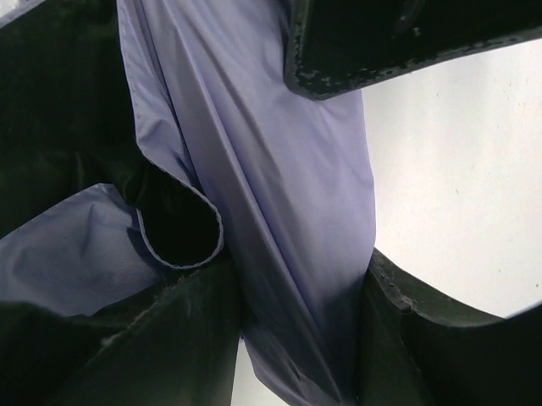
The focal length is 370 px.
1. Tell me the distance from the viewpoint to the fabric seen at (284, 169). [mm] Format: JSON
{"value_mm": 92}
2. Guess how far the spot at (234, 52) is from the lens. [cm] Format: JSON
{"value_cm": 9}
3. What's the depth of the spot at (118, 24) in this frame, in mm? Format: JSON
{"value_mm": 98}
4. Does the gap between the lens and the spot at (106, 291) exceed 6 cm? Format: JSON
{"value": true}
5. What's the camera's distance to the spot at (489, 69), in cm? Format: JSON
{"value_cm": 23}
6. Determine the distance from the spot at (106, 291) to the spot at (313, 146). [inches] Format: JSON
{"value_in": 3}
